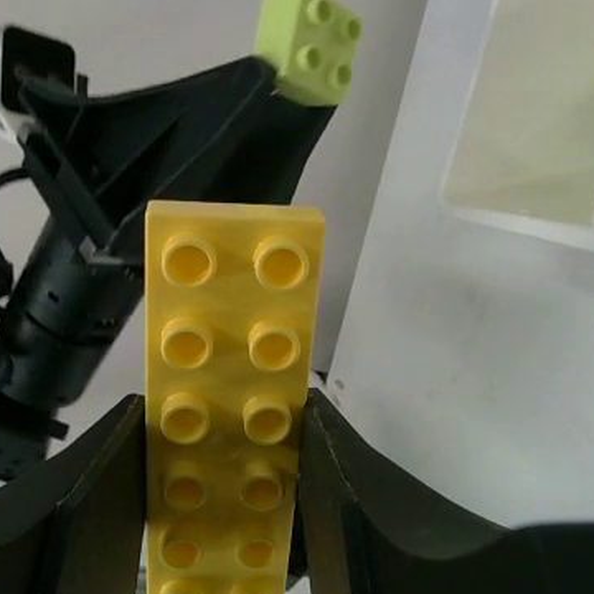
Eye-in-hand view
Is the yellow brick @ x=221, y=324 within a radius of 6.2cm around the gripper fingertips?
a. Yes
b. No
a.
